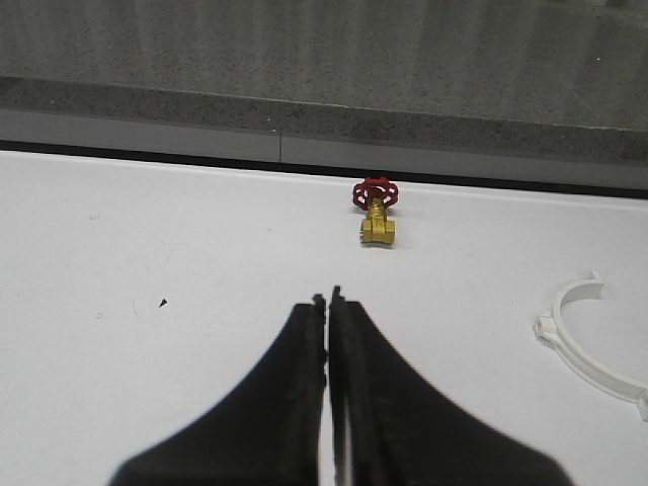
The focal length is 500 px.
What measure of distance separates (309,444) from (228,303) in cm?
38.9

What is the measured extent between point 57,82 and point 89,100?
1.44 inches

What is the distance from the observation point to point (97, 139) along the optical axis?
0.607 metres

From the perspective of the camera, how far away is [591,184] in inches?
24.92

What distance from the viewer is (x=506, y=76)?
651 millimetres

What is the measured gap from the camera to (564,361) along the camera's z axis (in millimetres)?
419

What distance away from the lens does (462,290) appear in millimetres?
481

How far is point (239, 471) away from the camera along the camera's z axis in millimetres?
56

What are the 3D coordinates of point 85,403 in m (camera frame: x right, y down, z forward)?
(-0.170, 0.130, 0.357)

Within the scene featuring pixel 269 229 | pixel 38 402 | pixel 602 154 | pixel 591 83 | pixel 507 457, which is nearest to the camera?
pixel 507 457

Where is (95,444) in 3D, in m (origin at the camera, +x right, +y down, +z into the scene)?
(-0.153, 0.150, 0.333)

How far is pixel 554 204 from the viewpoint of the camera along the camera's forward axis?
0.613 meters

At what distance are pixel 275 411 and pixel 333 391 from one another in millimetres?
40

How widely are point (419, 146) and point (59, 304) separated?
1.359 ft

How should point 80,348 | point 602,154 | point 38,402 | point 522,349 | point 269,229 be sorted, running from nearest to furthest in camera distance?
point 38,402
point 80,348
point 522,349
point 269,229
point 602,154

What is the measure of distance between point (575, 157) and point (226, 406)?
2.048 ft

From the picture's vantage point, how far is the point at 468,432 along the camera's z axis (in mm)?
67

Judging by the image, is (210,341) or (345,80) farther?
(345,80)

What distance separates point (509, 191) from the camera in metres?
0.626

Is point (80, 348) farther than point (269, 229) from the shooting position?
No

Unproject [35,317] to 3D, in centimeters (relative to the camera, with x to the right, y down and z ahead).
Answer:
(-23.9, 8.0, 41.4)

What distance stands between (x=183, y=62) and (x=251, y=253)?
27.8 cm

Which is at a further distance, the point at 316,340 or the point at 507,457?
the point at 316,340
